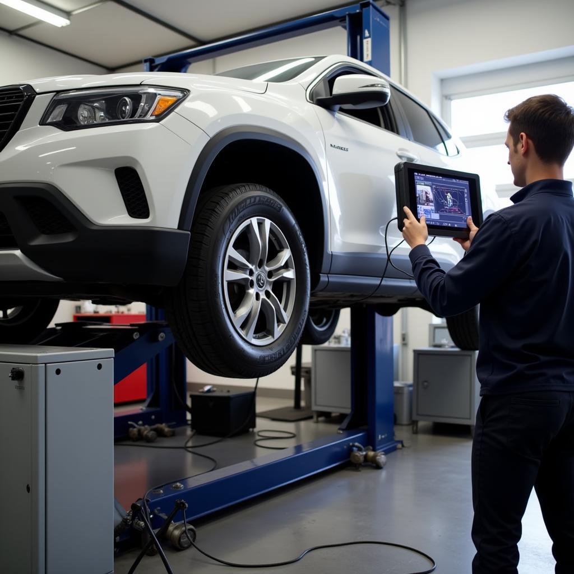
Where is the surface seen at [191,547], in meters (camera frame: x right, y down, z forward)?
(-0.38, 1.04, 2.56)

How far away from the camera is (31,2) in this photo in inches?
281

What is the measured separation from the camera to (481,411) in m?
1.59

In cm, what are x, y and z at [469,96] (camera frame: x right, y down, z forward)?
(197, -205, 689)

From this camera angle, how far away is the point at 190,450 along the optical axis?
4328 millimetres

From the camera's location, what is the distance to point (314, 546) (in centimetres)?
255

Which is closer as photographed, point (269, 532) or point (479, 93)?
point (269, 532)

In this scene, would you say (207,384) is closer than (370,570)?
No

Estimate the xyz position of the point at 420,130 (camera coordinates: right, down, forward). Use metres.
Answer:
(0.79, -0.92, 3.77)

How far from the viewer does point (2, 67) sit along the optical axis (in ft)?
26.5

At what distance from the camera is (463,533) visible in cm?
271

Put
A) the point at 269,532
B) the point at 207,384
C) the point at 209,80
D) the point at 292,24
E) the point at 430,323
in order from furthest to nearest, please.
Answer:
1. the point at 207,384
2. the point at 430,323
3. the point at 292,24
4. the point at 269,532
5. the point at 209,80

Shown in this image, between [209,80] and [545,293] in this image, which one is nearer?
[545,293]

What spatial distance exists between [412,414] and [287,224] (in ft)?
10.9

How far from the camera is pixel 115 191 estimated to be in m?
1.98

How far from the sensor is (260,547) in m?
2.56

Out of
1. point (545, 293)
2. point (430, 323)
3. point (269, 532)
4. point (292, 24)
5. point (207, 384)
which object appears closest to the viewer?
point (545, 293)

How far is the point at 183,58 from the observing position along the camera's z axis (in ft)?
15.4

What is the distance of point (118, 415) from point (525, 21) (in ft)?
17.3

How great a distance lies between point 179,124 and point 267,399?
5519 mm

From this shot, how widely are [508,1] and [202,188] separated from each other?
5170 millimetres

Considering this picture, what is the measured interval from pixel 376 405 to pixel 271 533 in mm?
1701

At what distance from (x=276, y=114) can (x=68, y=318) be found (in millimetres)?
6442
